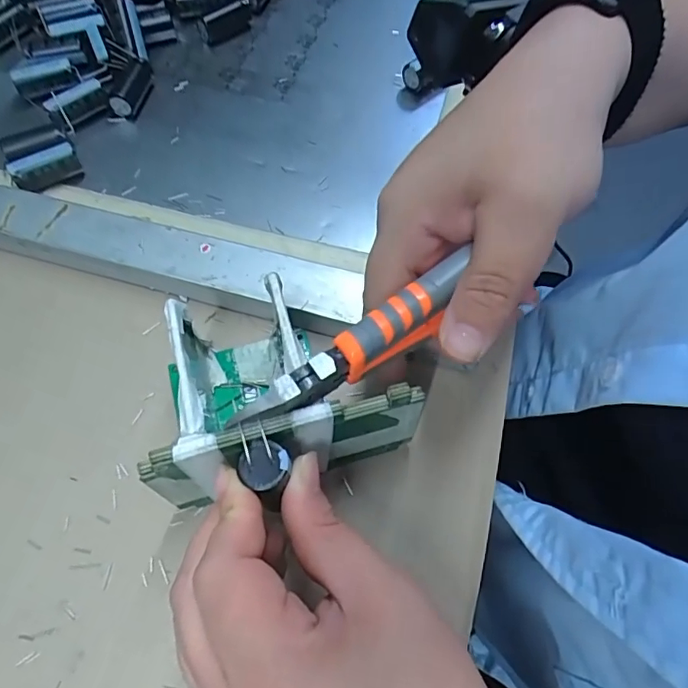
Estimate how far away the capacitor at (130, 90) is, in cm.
34.2
